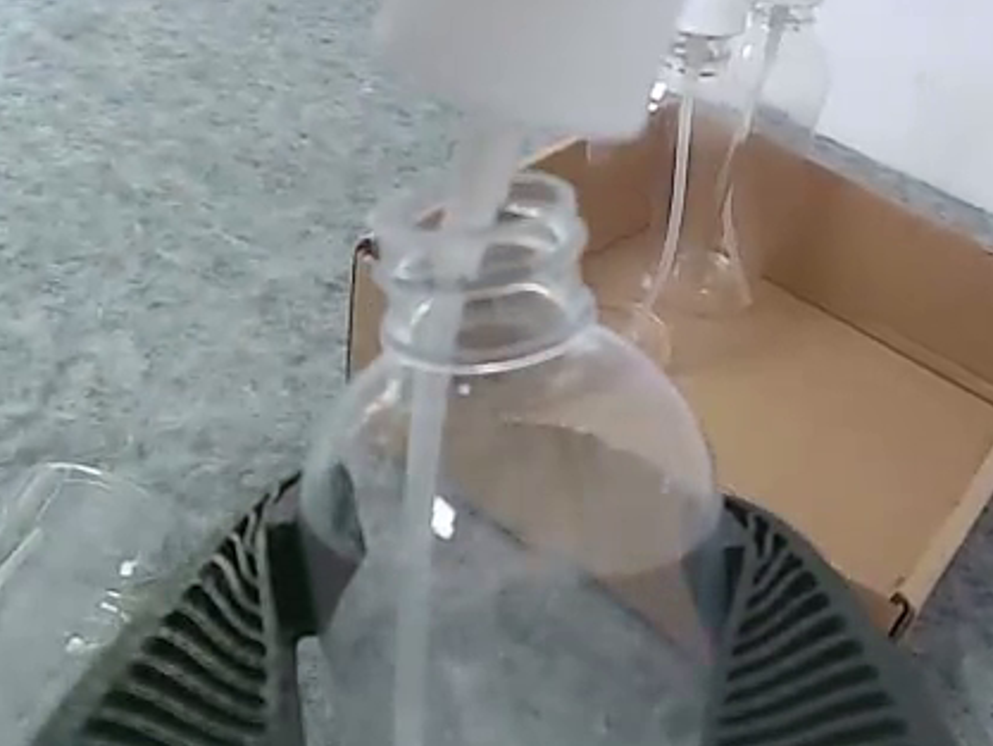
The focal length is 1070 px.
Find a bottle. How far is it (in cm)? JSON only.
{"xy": [553, 711], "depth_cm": 11.4}
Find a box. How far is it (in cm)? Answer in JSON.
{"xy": [870, 401], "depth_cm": 35.4}
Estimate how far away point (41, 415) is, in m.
0.282
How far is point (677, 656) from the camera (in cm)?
11.3
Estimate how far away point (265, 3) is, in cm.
51.5
